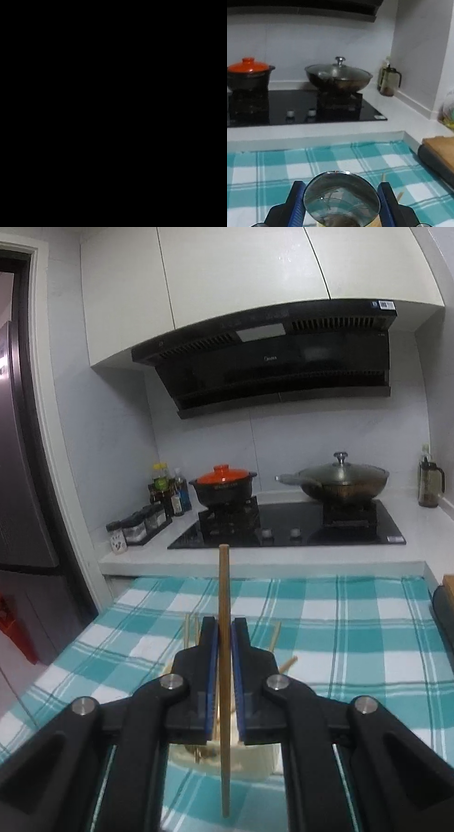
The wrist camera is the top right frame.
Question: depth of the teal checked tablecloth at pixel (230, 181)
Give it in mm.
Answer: 555 mm

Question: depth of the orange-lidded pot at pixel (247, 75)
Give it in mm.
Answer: 815 mm

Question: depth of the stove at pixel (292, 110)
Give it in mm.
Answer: 856 mm

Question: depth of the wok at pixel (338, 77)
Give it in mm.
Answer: 907 mm

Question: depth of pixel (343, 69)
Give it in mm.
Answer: 988 mm

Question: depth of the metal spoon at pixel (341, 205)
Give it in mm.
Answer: 101 mm

